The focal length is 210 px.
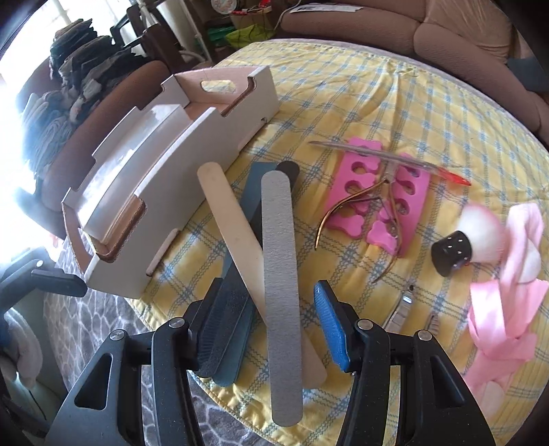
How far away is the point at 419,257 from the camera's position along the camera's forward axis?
0.126 meters

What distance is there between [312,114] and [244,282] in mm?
183

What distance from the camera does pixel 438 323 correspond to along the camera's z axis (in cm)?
10.2

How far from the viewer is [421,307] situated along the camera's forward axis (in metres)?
0.112

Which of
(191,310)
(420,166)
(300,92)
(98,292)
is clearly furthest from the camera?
(300,92)

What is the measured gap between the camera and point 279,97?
22.7 centimetres

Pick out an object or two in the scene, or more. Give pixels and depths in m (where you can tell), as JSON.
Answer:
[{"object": "yellow checked cloth", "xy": [360, 113], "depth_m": 0.190}, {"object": "white cardboard box", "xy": [192, 137], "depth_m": 0.140}, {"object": "black-handled brush", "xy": [460, 247]}]

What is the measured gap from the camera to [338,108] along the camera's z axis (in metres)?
0.198

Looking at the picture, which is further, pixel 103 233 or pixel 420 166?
pixel 103 233

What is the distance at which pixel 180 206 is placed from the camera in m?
0.163

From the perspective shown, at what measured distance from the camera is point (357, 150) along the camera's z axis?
0.533ft

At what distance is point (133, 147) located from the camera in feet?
0.630

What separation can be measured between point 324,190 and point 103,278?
18.5 centimetres

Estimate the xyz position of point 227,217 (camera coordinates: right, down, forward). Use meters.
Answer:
(-0.027, -0.007, 0.137)

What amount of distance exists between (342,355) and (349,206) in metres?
0.108

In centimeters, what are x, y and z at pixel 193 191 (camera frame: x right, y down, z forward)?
(-6.4, -3.1, 16.9)

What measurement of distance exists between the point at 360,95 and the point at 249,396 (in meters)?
0.317

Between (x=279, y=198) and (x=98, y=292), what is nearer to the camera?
(x=279, y=198)
